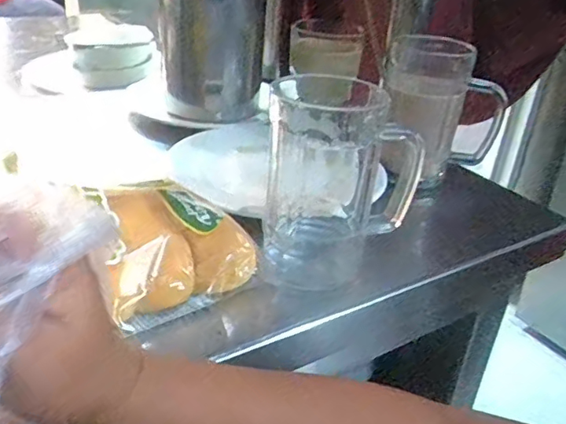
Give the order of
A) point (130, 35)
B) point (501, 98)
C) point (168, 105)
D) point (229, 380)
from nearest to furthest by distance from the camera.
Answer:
point (229, 380)
point (501, 98)
point (168, 105)
point (130, 35)

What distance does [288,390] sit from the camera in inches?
11.62

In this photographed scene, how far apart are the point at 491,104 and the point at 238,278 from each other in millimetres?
336

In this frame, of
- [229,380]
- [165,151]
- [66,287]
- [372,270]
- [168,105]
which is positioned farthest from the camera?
[168,105]

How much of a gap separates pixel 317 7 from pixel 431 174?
293mm

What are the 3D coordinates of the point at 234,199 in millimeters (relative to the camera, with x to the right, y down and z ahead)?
(-49, -13, 574)

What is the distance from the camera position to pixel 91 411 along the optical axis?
23.4 centimetres

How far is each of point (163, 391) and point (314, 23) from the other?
56.9 centimetres

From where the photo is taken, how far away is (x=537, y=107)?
3.008 ft

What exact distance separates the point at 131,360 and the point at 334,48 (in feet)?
1.361

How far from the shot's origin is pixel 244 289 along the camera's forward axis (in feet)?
1.199

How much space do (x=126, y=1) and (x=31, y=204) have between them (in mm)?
1229

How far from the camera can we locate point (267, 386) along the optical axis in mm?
292

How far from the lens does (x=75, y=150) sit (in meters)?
0.674

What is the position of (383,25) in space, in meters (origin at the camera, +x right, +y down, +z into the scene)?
(0.107, -0.198, 0.600)

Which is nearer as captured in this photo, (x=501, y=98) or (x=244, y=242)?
(x=244, y=242)

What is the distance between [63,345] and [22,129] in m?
0.602

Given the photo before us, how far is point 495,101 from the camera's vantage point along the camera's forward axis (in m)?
0.545

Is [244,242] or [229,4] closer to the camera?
[244,242]

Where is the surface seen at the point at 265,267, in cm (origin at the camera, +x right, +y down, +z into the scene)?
(-1.2, 3.8, 38.7)

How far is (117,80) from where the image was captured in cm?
78.2

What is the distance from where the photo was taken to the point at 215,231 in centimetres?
36.6

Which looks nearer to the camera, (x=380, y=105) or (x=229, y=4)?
(x=380, y=105)
